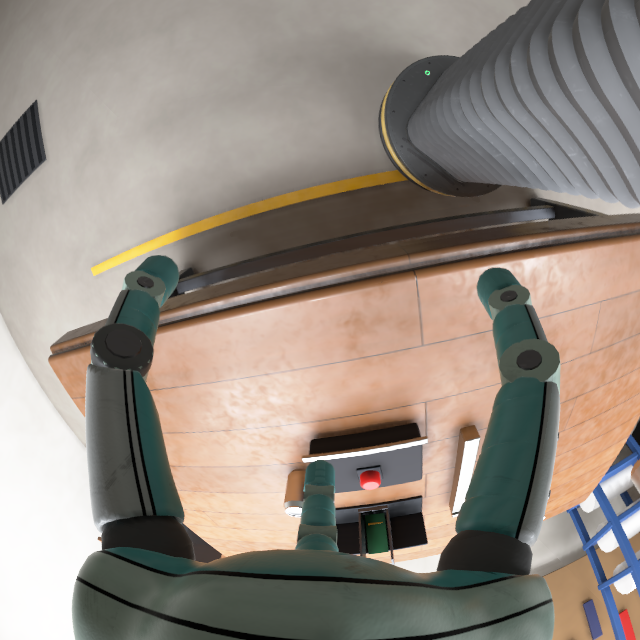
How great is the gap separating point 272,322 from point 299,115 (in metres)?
0.99

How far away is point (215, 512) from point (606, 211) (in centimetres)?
238.4

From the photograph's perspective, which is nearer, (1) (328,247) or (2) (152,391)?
(2) (152,391)

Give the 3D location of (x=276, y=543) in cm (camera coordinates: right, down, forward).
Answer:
(-17.4, 89.2, 95.8)

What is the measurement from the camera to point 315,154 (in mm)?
1105

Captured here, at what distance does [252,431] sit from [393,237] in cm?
82.0

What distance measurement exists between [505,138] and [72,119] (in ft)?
6.28

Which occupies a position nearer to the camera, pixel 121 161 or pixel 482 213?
pixel 482 213

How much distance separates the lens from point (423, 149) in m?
0.82

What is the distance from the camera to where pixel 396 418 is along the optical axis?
0.59m

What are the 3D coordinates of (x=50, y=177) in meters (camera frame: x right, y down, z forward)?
(-1.565, -0.827, 1.096)

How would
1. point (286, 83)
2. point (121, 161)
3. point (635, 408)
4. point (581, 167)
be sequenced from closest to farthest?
1. point (581, 167)
2. point (635, 408)
3. point (286, 83)
4. point (121, 161)

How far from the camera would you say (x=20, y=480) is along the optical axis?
4.401 feet

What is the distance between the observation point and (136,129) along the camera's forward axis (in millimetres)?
1029

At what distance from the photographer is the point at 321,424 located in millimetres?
609

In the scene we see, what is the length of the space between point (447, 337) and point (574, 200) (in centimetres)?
140.2

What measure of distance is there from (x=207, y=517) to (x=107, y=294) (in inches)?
51.66

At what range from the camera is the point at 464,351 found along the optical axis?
1.689 feet

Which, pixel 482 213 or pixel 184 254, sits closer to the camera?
pixel 482 213

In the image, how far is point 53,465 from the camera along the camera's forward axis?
175.6 cm

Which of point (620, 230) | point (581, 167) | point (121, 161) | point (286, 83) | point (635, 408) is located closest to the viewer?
point (581, 167)

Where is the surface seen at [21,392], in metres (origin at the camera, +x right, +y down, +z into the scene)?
(-2.625, 0.637, 1.644)

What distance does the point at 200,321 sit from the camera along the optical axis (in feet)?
1.67
